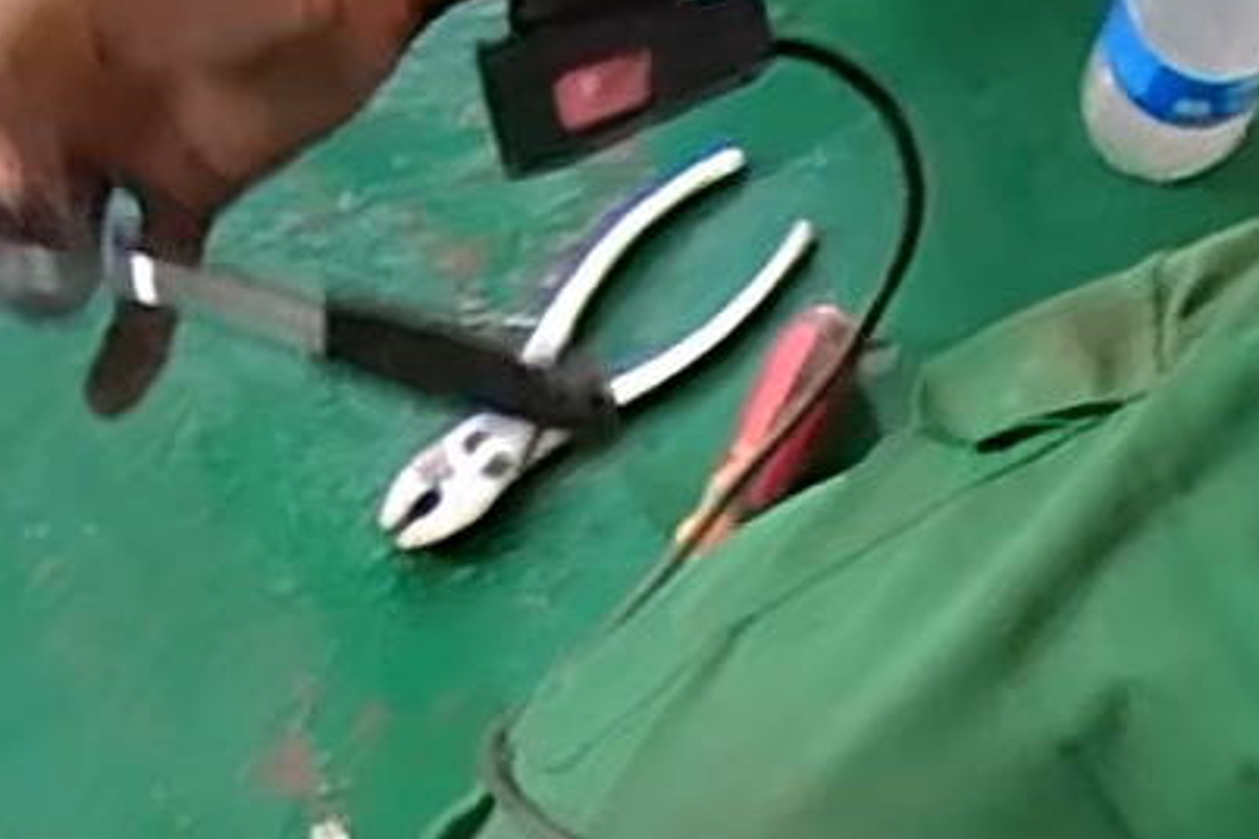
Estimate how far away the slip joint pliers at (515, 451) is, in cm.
76.7
